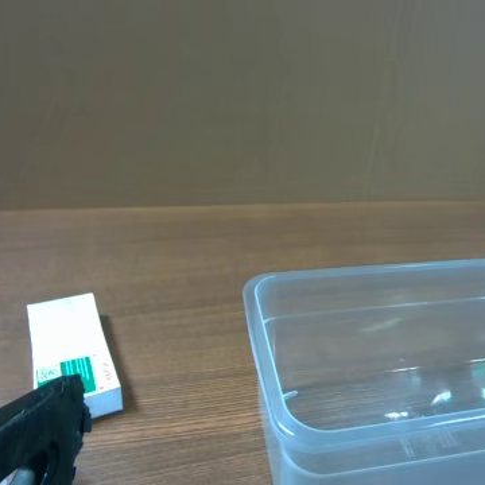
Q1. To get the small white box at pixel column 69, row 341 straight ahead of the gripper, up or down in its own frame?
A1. down

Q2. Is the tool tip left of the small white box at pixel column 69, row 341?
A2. Nope

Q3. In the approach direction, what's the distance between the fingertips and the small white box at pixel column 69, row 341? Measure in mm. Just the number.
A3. 184

